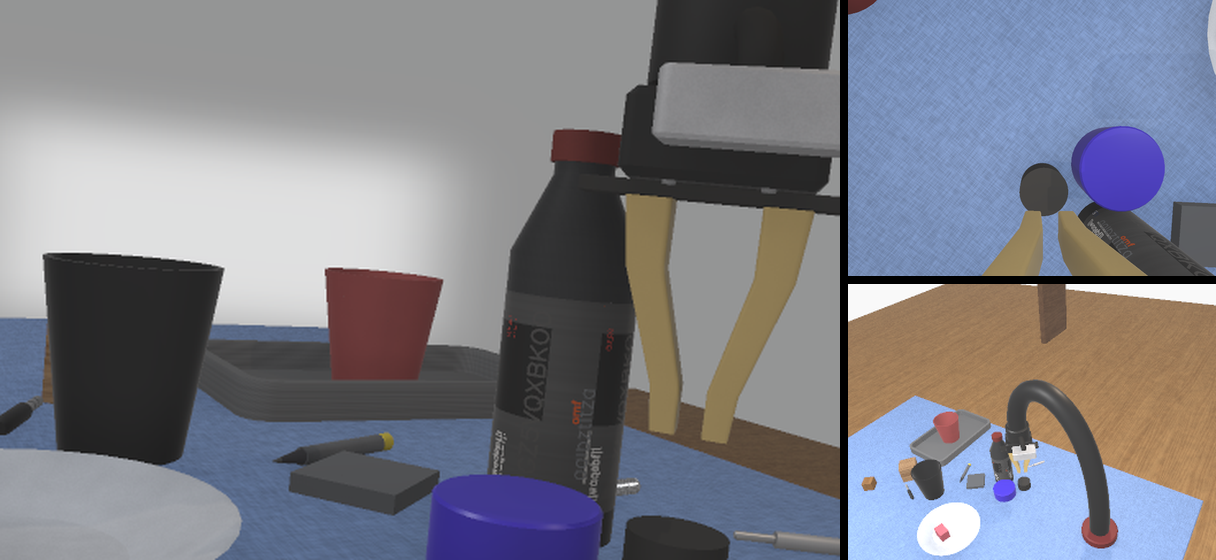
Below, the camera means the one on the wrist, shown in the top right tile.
- how far to strafe and how far to raise or lower to aim at the cap located at (x=1043, y=189)
- 0.001 m left / 0.010 m up.
- which direction should the robot hand go, and how much, to face the tile located at (x=1195, y=231) straight on
[A] 0.131 m left / 0.031 m down
[B] 0.131 m left / 0.031 m up
[C] 0.131 m right / 0.031 m up
[D] 0.131 m right / 0.031 m down
- D
- Along the approach vector, what's the offset from the TCP to the tile located at (x=1195, y=231)?
[A] 0.133 m
[B] 0.083 m
[C] 0.052 m
[D] 0.032 m
- C
- How much more forward travel do the fingers need to be level with the cap located at (x=1043, y=189)?
[A] 0.008 m
[B] 0.017 m
[C] 0.036 m
[D] 0.003 m
- C
